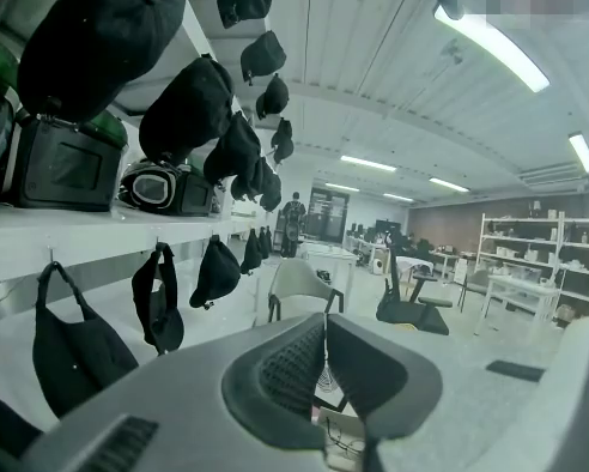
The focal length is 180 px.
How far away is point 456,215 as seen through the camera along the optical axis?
3466 millimetres

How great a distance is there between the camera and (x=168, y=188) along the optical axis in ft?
1.791

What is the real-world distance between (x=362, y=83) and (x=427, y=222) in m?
3.998

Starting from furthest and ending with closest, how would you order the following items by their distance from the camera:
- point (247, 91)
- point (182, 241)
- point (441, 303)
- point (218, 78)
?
point (441, 303)
point (247, 91)
point (182, 241)
point (218, 78)

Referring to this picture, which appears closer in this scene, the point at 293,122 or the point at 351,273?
the point at 351,273

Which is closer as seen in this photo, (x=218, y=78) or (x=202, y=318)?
(x=218, y=78)

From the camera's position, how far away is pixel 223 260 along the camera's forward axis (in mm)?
555

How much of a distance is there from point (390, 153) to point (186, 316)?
4.039 m

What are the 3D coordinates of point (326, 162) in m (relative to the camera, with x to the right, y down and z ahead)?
(0.721, -1.741, 3.997)

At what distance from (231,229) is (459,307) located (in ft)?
11.558

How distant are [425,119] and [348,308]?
2886mm

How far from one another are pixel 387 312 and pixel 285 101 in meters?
1.558

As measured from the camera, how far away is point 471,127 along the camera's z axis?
159.0cm

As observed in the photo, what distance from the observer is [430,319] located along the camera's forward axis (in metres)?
1.080

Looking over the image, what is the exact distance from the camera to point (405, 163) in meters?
3.405

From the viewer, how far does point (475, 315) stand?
1.847 meters

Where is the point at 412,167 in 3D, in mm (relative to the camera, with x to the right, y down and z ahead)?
(2706, -1603, 3470)

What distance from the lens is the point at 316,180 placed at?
422.2 centimetres

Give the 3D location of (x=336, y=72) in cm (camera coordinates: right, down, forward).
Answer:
(43.2, -189.1, 159.0)

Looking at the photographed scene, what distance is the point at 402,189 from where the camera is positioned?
384.6 cm

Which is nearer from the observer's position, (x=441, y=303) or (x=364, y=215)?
(x=441, y=303)

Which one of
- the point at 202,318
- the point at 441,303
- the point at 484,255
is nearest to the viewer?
the point at 202,318

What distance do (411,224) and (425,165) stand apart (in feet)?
5.917
